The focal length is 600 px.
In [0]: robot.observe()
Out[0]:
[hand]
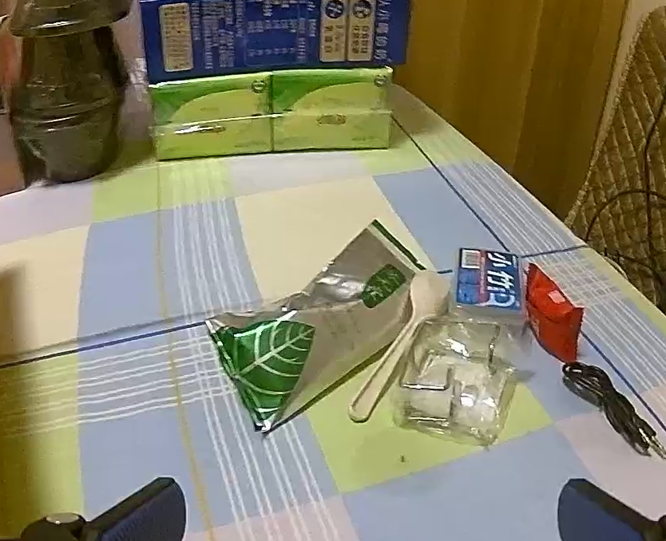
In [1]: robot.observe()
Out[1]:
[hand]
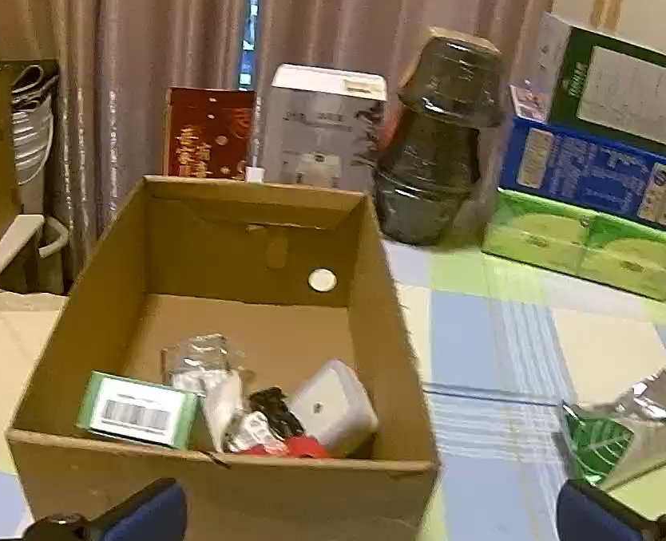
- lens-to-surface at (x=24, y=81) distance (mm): 1405
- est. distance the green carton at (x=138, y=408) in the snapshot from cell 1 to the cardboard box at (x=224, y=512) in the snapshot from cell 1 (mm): 66
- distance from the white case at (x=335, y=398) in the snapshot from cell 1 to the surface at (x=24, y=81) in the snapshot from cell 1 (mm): 1435
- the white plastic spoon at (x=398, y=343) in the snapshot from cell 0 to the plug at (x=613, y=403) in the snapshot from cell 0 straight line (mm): 154
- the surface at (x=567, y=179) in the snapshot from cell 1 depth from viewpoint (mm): 696
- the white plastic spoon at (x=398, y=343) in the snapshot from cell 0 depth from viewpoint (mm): 405
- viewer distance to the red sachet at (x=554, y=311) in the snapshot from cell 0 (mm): 397
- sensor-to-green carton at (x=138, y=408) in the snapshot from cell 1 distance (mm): 267
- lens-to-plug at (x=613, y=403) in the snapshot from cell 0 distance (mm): 356
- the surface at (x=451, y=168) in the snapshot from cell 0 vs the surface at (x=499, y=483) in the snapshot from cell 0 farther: surface at (x=451, y=168) in the snapshot from cell 0
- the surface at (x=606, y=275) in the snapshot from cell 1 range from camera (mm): 729
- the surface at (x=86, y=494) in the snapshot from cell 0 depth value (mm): 312
